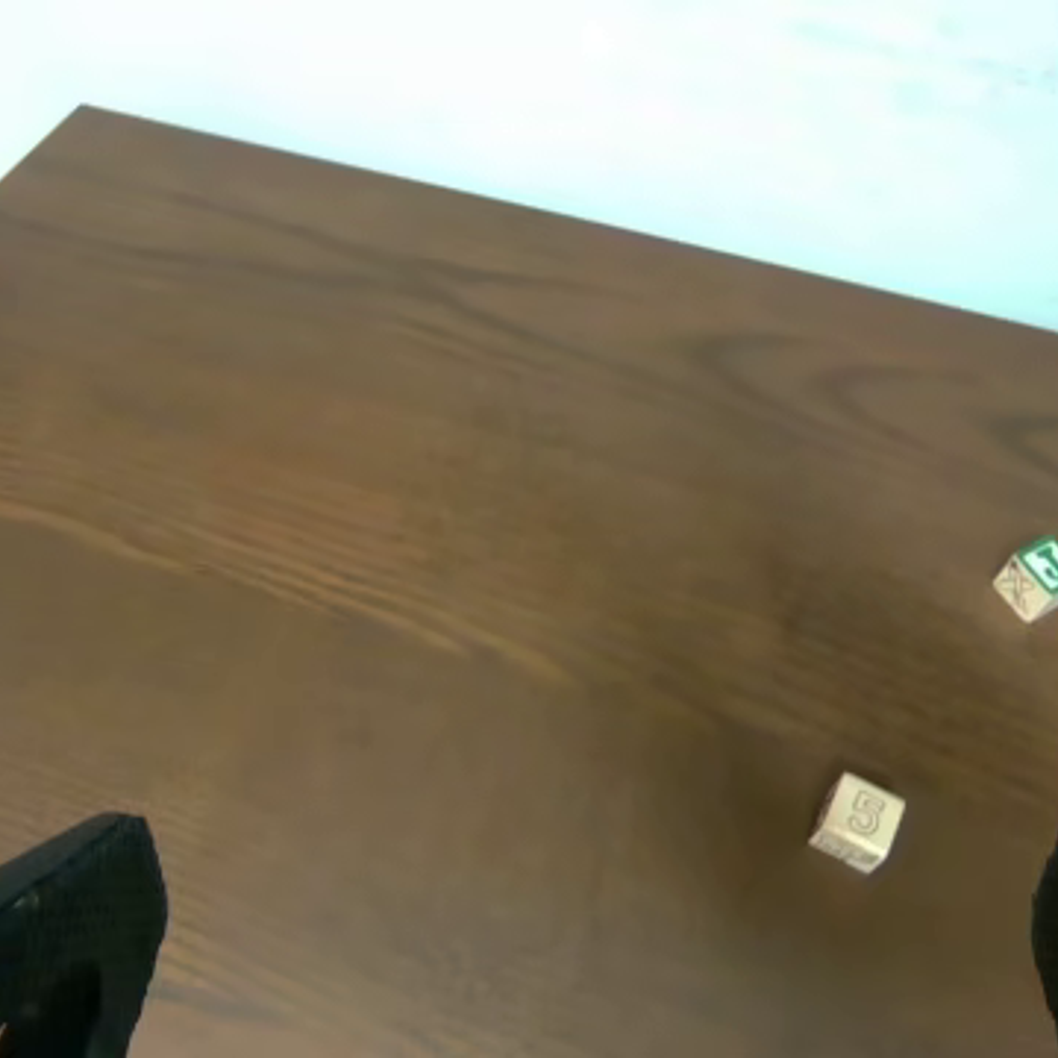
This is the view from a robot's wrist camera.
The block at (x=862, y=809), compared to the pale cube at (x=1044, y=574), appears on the left side in the image.
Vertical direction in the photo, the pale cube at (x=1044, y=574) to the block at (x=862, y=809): down.
